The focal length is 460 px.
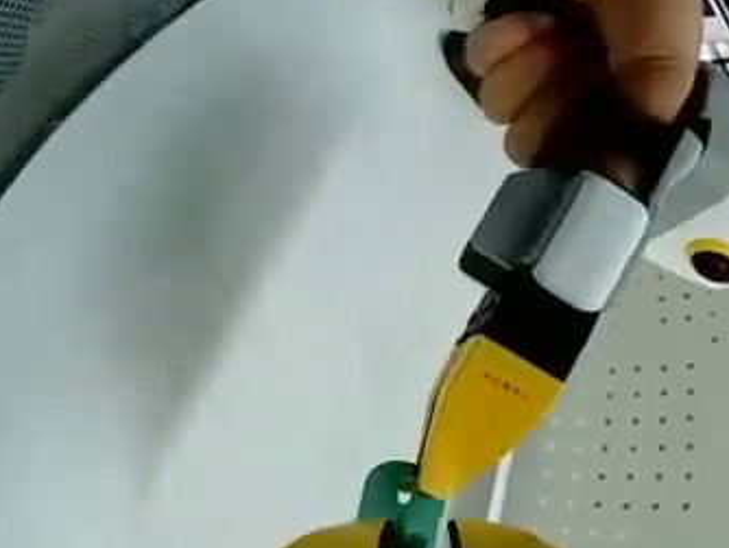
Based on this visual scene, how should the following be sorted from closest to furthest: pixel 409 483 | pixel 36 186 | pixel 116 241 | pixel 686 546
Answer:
pixel 409 483 < pixel 36 186 < pixel 116 241 < pixel 686 546

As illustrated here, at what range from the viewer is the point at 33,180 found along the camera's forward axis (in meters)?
0.151

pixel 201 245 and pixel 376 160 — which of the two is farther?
pixel 376 160

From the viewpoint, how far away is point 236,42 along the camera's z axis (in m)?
0.240

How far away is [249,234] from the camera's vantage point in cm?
23.4

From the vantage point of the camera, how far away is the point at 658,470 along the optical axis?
29.7 centimetres

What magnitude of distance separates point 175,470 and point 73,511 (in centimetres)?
5.3

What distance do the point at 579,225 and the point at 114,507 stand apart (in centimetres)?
19.8

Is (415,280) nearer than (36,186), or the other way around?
(36,186)

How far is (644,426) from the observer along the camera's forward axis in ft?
1.073

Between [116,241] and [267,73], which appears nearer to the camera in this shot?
[116,241]

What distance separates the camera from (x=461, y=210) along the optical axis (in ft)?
1.333

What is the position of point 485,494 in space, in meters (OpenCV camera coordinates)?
(0.105, 0.197, 0.368)

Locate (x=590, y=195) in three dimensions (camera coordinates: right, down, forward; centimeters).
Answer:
(5.5, -2.0, 10.2)

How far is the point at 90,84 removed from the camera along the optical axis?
18.9 cm

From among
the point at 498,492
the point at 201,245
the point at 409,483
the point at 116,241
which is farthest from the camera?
the point at 498,492

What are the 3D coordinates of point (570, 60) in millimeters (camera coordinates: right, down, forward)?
(70, -77, 139)

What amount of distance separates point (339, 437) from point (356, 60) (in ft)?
0.869

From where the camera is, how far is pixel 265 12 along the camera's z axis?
25.9 cm

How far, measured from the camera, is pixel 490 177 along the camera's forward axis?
18.40 inches

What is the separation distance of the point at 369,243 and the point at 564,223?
0.205m

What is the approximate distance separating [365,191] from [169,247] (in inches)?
5.87

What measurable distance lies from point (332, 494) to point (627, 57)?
0.256 meters
